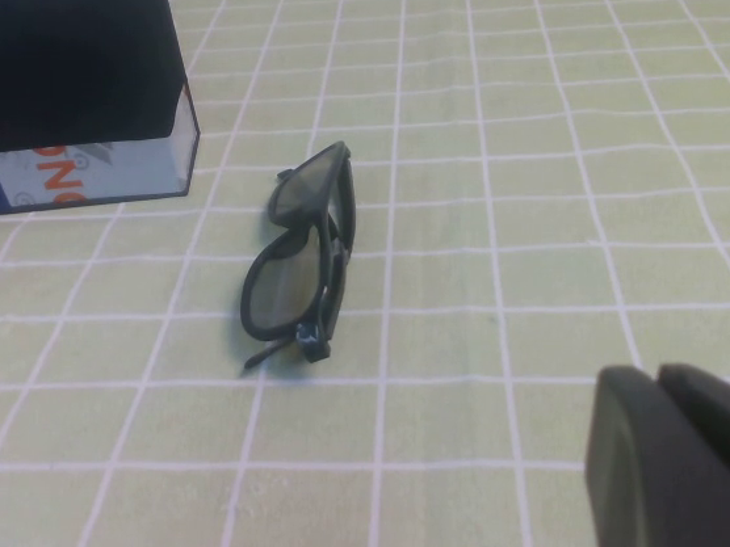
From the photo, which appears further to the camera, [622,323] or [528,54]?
[528,54]

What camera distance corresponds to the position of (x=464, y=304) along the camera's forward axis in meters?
0.340

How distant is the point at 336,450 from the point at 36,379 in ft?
0.436

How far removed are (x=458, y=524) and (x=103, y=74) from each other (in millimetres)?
298

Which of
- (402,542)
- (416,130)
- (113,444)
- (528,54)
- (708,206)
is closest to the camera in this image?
(402,542)

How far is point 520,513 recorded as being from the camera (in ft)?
0.850

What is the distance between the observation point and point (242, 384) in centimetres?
31.5

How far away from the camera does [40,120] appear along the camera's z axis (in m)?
0.419

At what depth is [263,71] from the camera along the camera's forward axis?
54.2cm

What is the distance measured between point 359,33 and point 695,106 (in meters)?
0.240

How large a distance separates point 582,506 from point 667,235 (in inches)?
6.14

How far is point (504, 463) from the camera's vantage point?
0.275 metres

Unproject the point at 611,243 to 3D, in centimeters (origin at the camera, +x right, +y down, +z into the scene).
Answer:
(11.1, -1.4, 36.4)

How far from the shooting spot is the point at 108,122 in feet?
1.376

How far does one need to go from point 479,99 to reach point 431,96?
0.099ft

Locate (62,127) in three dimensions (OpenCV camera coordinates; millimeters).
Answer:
(-159, -77, 420)

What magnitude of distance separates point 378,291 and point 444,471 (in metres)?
0.101

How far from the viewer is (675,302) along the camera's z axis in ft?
1.083

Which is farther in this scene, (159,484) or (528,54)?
(528,54)

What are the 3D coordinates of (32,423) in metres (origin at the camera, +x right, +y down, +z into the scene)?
(-0.129, 0.058, 0.309)

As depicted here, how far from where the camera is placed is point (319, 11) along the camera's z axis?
616 millimetres

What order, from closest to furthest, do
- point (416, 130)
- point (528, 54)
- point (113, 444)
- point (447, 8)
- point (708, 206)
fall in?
point (113, 444)
point (708, 206)
point (416, 130)
point (528, 54)
point (447, 8)

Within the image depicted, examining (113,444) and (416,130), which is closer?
(113,444)
